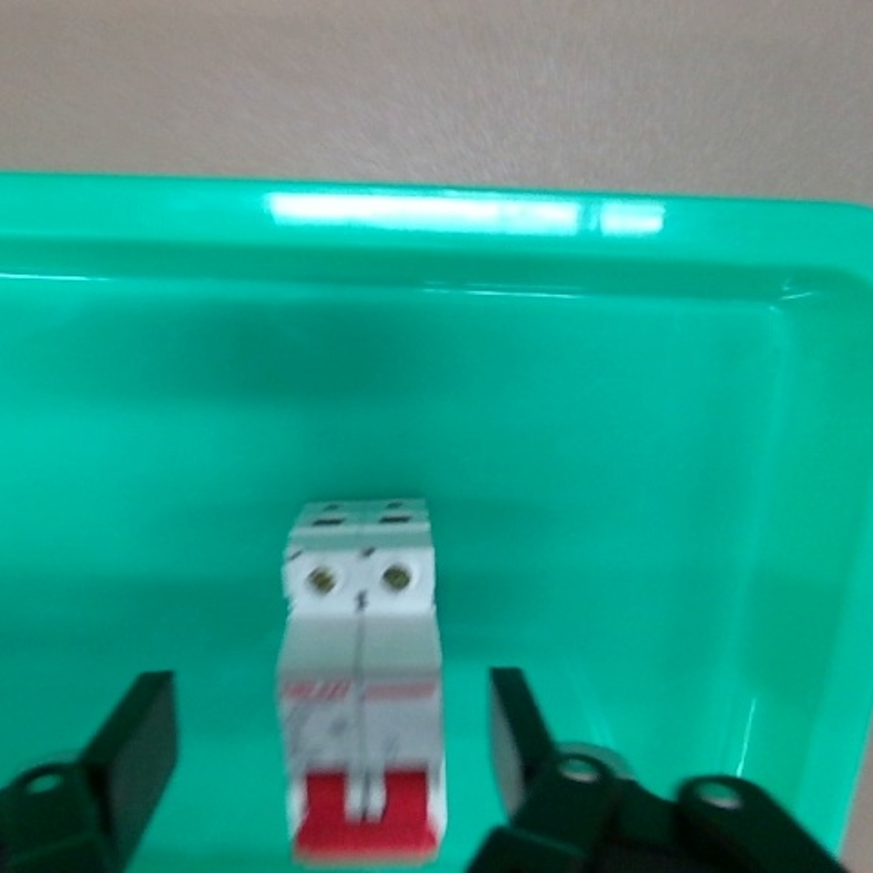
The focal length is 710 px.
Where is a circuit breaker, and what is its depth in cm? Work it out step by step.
Pixel: (359, 673)
Edge pixels: (279, 685), (439, 679)
Size in pixels = √((439 − 279)² + (685 − 679)²) = 160 px
Actual size ≈ 3.4 cm
Distance from the camera = focal length × actual size / size in pixels = 710 × 3.4 / 160 = 15.1 cm
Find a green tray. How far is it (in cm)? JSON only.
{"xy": [661, 410], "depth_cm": 19.7}
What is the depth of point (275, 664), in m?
0.220
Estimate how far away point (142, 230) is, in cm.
16.1
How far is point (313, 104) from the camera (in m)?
0.179
